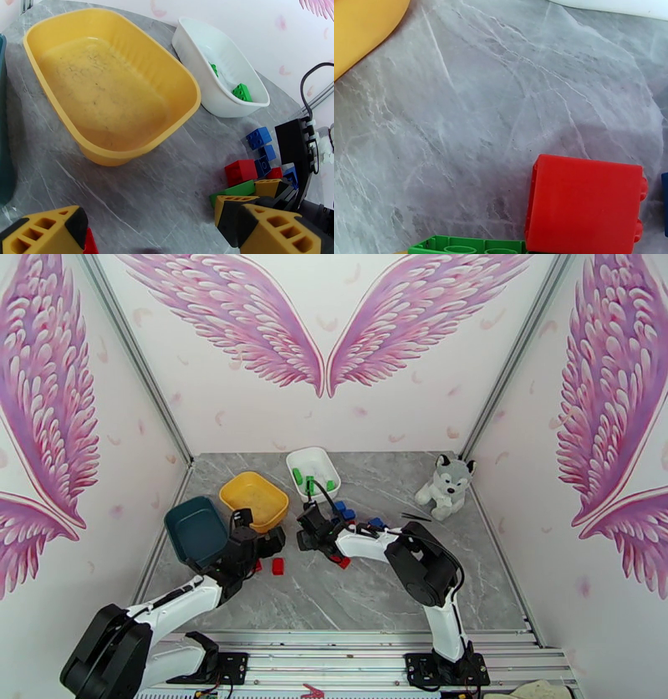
Operator: From the camera, how far is point (341, 197)? Use mm.
Robot: 111 mm
Operator: How far from the camera would you say the red lego at (584, 203) is? Use mm.
Robot: 74 mm
Operator: Which one's nearer, point (636, 228) or point (636, 89)?
Robot: point (636, 228)
